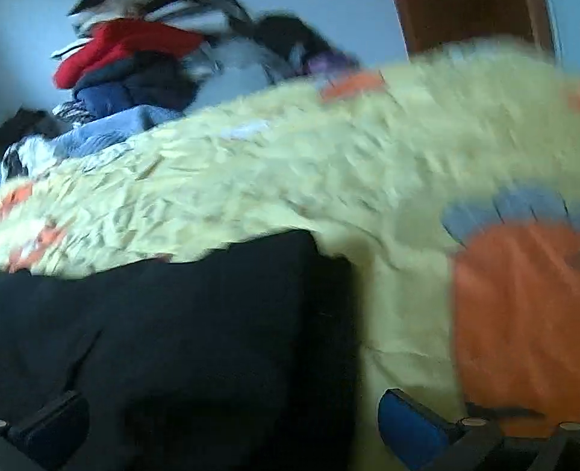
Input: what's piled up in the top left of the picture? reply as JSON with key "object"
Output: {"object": "pile of clothes"}
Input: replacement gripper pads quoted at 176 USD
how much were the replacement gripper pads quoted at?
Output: The replacement gripper pads were quoted at 176 USD.
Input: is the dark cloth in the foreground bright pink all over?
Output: No, the cloth in the foreground is black or very dark.
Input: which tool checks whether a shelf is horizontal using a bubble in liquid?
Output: a spirit level
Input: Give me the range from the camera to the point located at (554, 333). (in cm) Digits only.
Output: 15.4
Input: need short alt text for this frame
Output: Close-up of dark fabric on a pale yellow patterned cover, with a pile of clothes blurred in the background.
